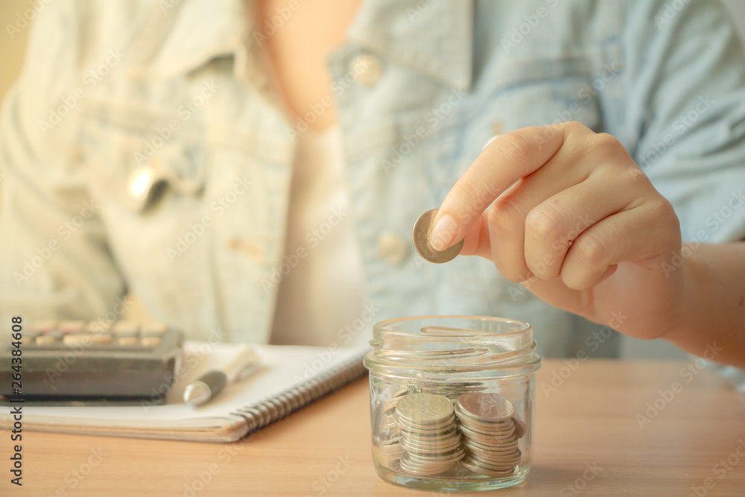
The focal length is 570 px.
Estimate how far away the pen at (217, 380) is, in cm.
52.5
